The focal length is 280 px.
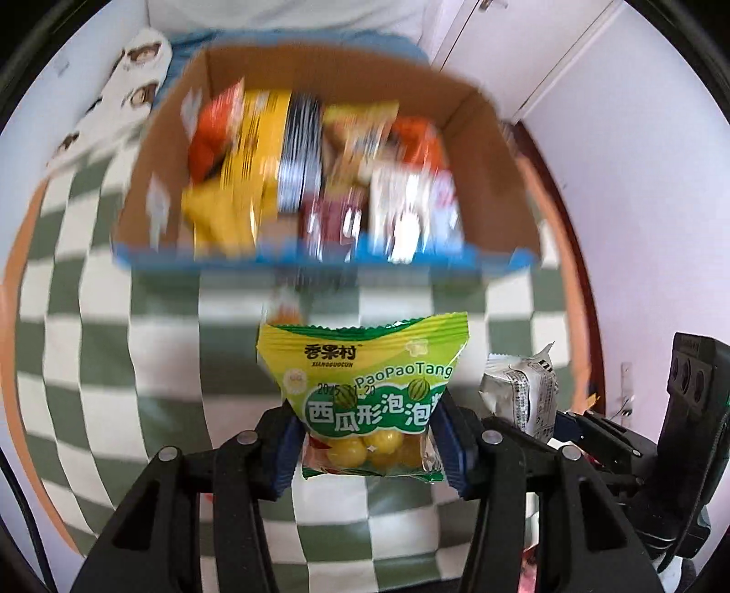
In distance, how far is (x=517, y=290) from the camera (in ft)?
1.119

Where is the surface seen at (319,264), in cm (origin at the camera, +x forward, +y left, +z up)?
(19.7, 3.3, 3.1)

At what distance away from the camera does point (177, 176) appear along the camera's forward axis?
0.222m

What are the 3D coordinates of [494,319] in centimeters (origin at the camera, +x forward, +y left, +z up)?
(32.2, -15.9, -1.3)

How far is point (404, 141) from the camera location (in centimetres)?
29.9

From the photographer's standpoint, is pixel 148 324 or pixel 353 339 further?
pixel 148 324

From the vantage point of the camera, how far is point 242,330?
246 millimetres

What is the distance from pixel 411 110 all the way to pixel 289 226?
22.6cm

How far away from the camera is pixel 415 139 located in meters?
0.301

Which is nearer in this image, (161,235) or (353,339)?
(353,339)

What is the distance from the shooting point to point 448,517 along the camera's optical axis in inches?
10.42

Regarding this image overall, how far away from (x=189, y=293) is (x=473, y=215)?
319mm

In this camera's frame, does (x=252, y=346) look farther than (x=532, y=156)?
No

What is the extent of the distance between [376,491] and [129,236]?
1.091 ft

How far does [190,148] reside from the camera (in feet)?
0.753

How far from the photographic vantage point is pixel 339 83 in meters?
0.252

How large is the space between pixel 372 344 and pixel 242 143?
271 millimetres
